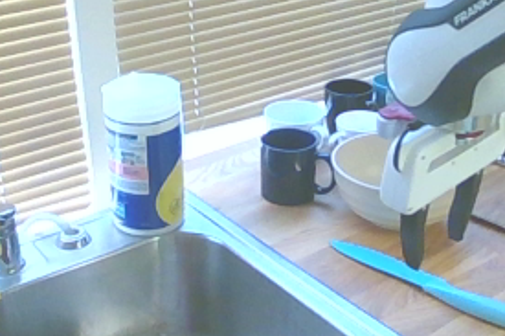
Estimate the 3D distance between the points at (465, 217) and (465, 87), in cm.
32.1
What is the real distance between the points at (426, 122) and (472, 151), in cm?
19.3
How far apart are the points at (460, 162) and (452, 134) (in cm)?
4.6
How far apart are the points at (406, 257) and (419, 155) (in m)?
0.156
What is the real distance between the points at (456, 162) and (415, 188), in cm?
7.1
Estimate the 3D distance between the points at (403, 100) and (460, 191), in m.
0.270
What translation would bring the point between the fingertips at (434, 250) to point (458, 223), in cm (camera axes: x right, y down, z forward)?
3.2, -3.0, 1.1
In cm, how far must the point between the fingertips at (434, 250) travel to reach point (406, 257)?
5.0
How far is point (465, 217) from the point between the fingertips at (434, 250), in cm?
5.3
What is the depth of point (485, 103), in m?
0.598
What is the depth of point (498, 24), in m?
0.524
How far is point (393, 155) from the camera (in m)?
0.710
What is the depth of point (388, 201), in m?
0.737
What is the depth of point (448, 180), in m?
0.764
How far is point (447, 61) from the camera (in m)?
0.571
